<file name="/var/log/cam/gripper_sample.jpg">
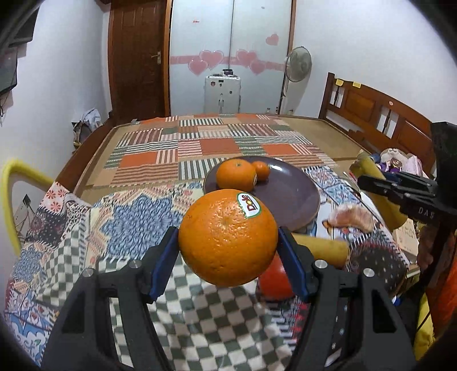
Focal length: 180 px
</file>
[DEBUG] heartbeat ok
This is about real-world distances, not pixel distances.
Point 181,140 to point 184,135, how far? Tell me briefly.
roughly 5.0 cm

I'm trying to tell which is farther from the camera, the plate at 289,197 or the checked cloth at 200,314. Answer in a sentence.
The more distant is the plate.

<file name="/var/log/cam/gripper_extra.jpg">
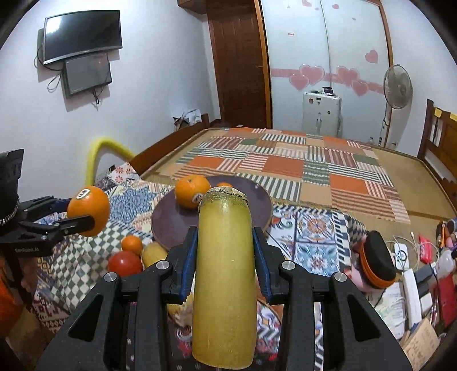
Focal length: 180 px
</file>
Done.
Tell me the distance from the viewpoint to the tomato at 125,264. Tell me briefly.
Somewhere near 17.6 cm.

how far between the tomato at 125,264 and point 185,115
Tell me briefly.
194.6 cm or so.

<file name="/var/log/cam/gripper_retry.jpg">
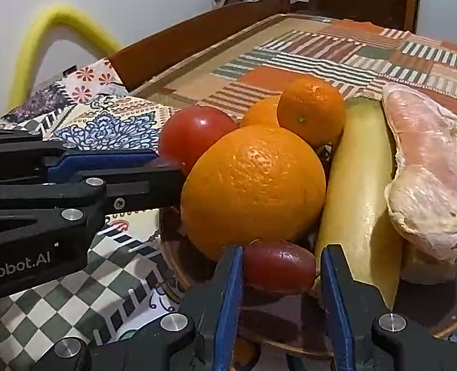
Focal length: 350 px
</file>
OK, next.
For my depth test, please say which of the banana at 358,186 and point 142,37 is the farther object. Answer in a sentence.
That would be point 142,37.

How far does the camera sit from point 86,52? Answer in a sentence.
The camera is 131.2 cm from point 86,52.

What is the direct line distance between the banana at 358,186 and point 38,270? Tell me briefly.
Estimated: 12.5 cm.

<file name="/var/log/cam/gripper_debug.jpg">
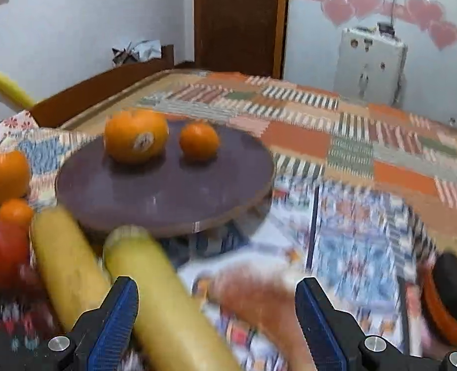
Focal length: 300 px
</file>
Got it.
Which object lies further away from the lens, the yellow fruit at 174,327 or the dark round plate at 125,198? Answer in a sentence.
That's the dark round plate.

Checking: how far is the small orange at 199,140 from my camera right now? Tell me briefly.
About 28.8 cm from the camera.

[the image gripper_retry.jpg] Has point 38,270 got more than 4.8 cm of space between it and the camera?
yes

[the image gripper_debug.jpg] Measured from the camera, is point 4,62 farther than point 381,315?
yes

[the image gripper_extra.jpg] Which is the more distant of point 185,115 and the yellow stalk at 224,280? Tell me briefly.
Farther: point 185,115

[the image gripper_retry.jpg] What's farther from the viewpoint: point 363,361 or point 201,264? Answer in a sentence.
I think point 201,264.

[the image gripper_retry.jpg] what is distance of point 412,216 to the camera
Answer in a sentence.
The depth is 10.9 cm.

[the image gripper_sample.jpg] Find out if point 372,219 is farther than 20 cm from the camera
yes

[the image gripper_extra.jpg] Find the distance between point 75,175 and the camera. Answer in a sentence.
I'd estimate 96.6 cm.

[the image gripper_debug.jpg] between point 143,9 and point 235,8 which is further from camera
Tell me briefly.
Point 235,8.

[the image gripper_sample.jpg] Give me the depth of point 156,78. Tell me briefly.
204.7 cm.

